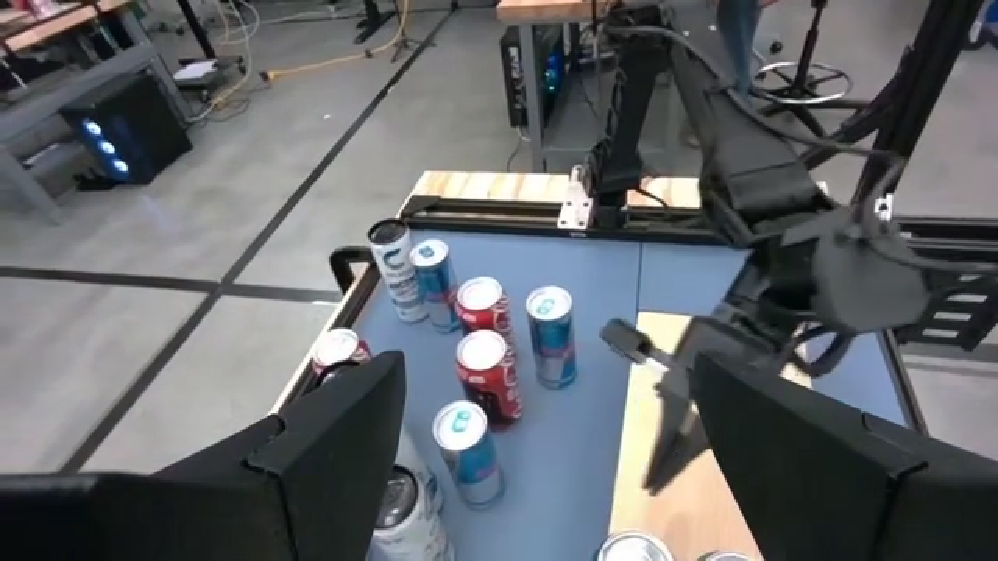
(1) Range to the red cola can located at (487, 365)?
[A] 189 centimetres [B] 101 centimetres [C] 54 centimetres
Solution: [C]
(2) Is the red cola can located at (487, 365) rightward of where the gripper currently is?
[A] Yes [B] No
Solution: [B]
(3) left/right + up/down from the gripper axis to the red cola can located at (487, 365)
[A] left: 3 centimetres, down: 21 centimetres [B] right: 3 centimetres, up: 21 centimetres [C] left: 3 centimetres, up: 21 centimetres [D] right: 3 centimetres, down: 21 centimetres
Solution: [A]
